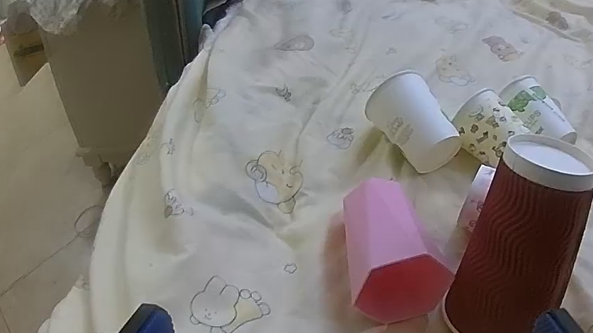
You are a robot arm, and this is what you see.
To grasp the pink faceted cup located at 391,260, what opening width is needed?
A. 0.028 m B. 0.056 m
B. 0.056 m
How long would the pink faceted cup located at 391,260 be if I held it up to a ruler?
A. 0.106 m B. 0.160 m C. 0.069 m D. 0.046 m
A. 0.106 m
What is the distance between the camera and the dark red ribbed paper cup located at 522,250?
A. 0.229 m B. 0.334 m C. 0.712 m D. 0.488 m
A. 0.229 m
